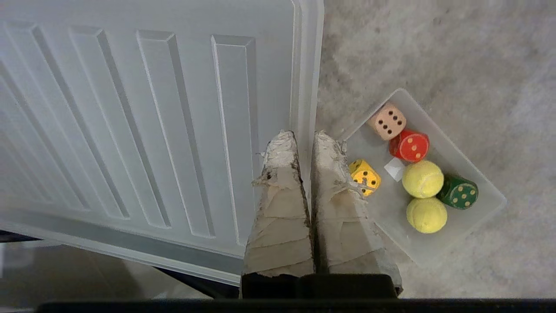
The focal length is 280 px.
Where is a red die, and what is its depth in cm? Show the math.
Location: (408, 149)
Opposite edges: (390, 140), (427, 150)
Size in pixels = √((427 − 390)² + (150 − 140)²) = 38 px
Real size ≈ 5.9 cm
Depth = focal length × real size ÷ size in pixels = 280 × 5.9 ÷ 38 = 43.5 cm
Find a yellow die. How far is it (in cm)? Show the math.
Location: (363, 170)
Opposite edges: (354, 161), (375, 190)
Size in pixels = √((375 − 354)² + (190 − 161)²) = 36 px
Real size ≈ 5.9 cm
Depth = focal length × real size ÷ size in pixels = 280 × 5.9 ÷ 36 = 45.9 cm
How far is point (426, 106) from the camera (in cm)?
47.9
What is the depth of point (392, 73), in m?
0.472
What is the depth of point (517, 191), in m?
0.500
